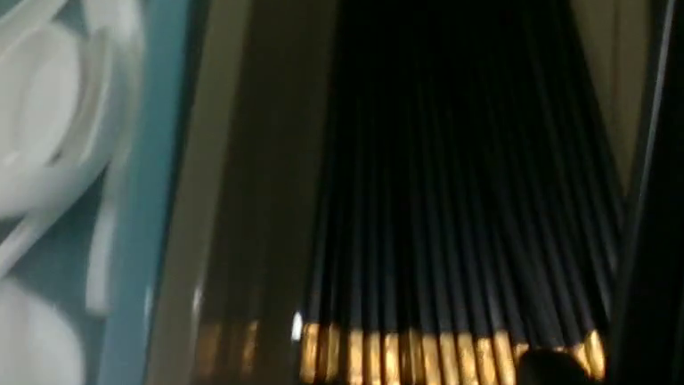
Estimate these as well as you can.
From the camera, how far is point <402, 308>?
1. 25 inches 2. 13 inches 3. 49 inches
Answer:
2.
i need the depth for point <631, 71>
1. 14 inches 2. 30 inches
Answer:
1.
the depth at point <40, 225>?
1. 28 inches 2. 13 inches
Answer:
2.
